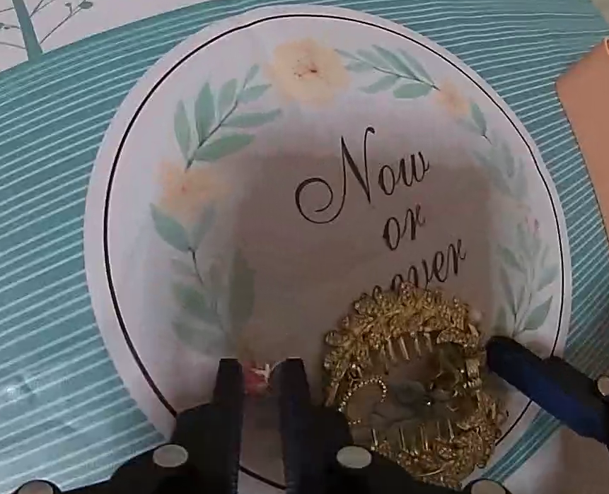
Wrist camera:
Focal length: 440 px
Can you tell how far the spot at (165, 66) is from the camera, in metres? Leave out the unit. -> 0.147
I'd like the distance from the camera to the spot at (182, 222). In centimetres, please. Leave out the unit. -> 13.5
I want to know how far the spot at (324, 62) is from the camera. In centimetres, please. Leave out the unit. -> 16.8
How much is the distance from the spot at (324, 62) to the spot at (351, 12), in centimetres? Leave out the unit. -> 3.9
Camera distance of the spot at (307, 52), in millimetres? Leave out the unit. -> 167
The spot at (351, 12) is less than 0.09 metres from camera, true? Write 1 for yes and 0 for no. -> 0
